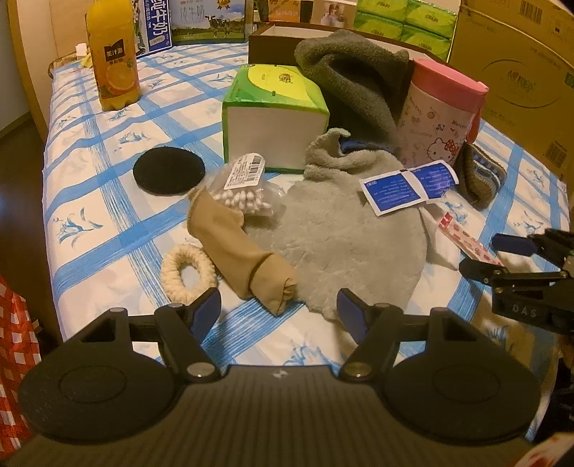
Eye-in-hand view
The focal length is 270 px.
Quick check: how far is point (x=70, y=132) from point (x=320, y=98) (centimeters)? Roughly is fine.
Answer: 42 centimeters
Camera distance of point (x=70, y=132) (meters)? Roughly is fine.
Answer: 0.34 meters
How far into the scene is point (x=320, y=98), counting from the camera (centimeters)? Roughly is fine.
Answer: 24 centimeters
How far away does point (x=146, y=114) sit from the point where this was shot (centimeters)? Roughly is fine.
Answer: 37 centimeters
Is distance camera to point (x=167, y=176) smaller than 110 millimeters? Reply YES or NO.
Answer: NO
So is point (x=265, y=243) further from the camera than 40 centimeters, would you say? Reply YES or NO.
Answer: NO
